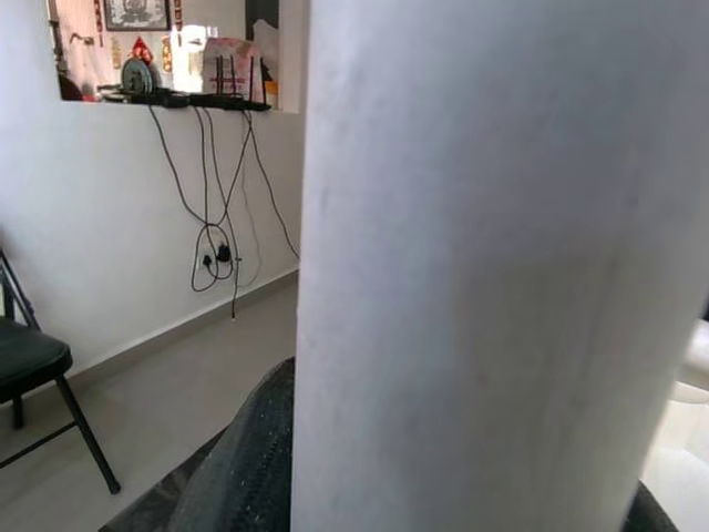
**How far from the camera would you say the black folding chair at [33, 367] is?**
I'd estimate 882 millimeters.

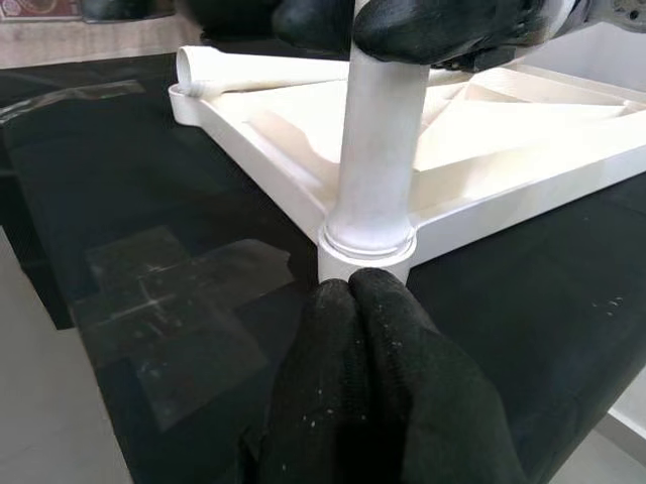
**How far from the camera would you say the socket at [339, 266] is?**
I'd estimate 193 millimeters.

